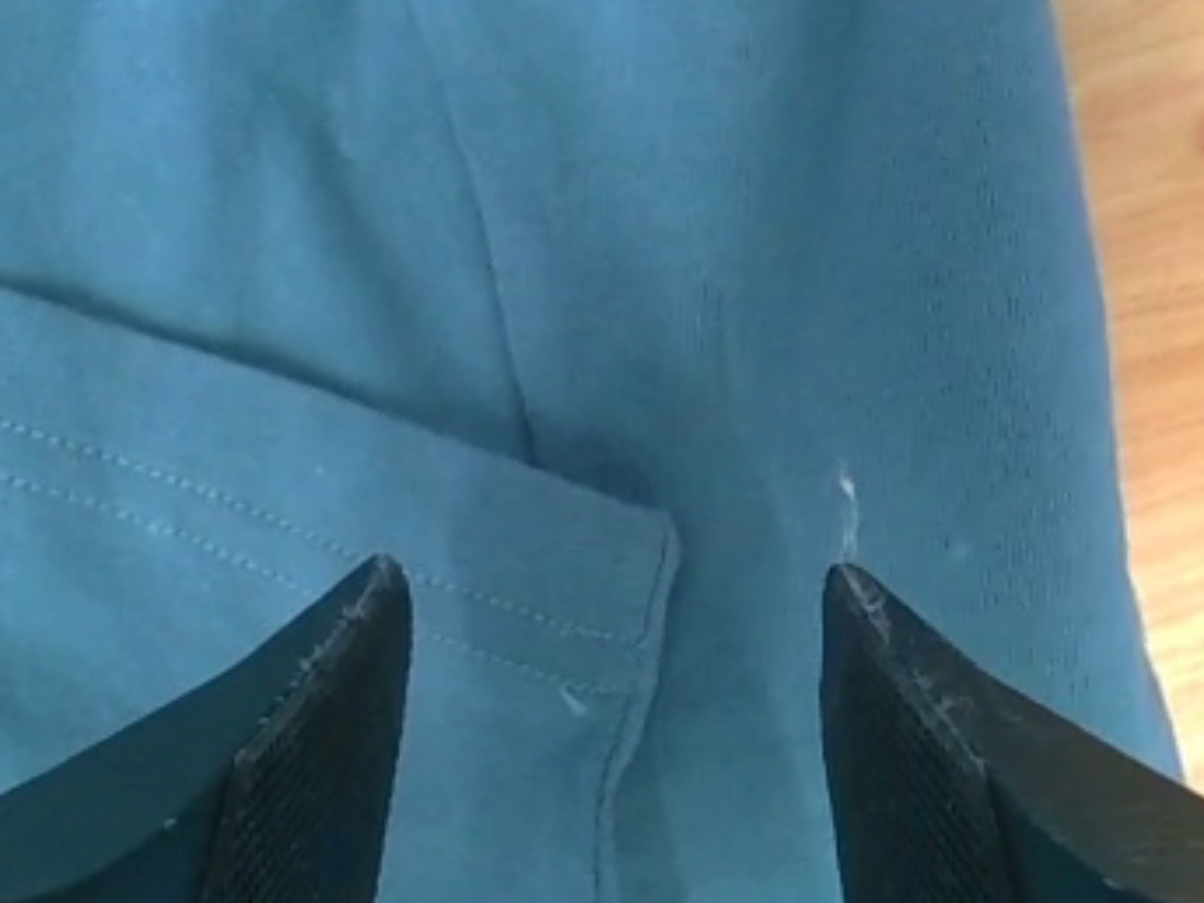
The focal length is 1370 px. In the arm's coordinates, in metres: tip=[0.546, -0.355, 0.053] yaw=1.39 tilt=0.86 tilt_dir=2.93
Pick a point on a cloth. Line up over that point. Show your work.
Cloth: at (173, 92)
Spot straight below the gripper: (607, 585)
Offset right in the image ≈ -0.053 m
Offset up in the image ≈ 0.060 m
Image right, in the arm's axes = (cos(yaw), sin(yaw)) = (cos(1.39), sin(1.39)) = (0.180, 0.984)
Image up, in the arm's axes = (-sin(yaw), cos(yaw)) = (-0.984, 0.180)
Move = offset right × image right + offset up × image up = -0.053 × (0.180, 0.984) + 0.060 × (-0.984, 0.180) = (-0.069, -0.041) m
Goal = tip + move = (0.546, -0.355) + (-0.069, -0.041) = (0.477, -0.396) m
Distance to move = √((-0.069)² + (-0.041)²) = 0.080 m
Lined up before the move (within 0.02 m)? 0.080 ≥ 0.02, so no
